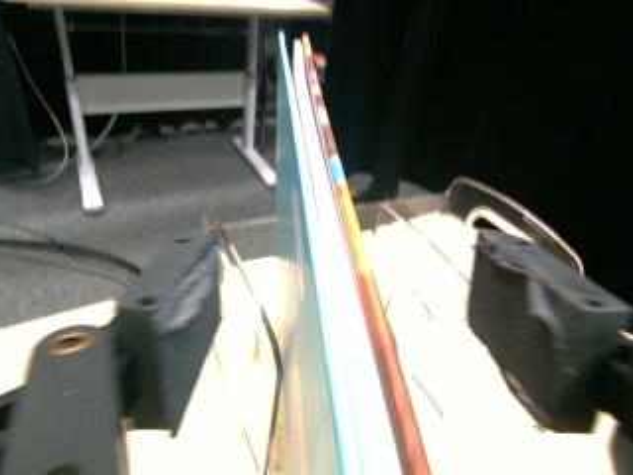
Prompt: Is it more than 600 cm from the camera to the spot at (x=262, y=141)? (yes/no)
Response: no

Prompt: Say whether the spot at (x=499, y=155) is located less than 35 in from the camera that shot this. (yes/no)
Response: no

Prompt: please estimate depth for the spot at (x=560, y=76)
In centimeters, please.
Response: 118.5 cm

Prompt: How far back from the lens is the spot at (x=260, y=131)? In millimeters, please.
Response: 2326 mm

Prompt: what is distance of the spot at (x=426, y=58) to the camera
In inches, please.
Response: 60.8 in

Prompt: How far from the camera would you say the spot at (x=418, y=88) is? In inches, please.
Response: 62.5 in

